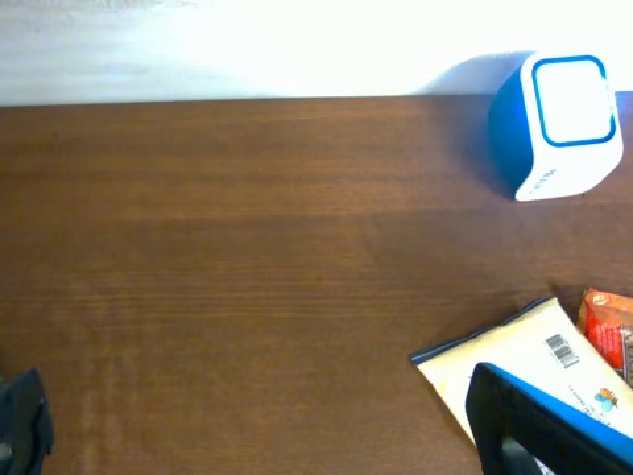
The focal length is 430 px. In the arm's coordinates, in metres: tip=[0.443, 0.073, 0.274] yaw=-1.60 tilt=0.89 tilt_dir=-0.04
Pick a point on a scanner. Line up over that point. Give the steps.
Scanner: pixel (554, 110)
Spot straight below the gripper: (254, 425)
Gap right in the picture: about 0.276 m
Gap up in the picture: about 0.266 m
Picture right, in the arm's axes = (cos(yaw), sin(yaw)) = (cos(-1.60), sin(-1.60)) = (-0.029, -1.000)
Picture up, in the arm's axes = (-sin(yaw), cos(yaw)) = (1.000, -0.029)
Move = gap right * picture right + gap up * picture up = 0.276 * (-0.029, -1.000) + 0.266 * (1.000, -0.029) = (0.258, -0.284) m
New position = tip + move = (0.443, 0.073) + (0.258, -0.284) = (0.701, -0.211) m
Length of the move = sqrt(0.258^2 + (-0.284)^2) = 0.384 m
Lined up already (within 0.02 m)? 0.384 >= 0.02, so no
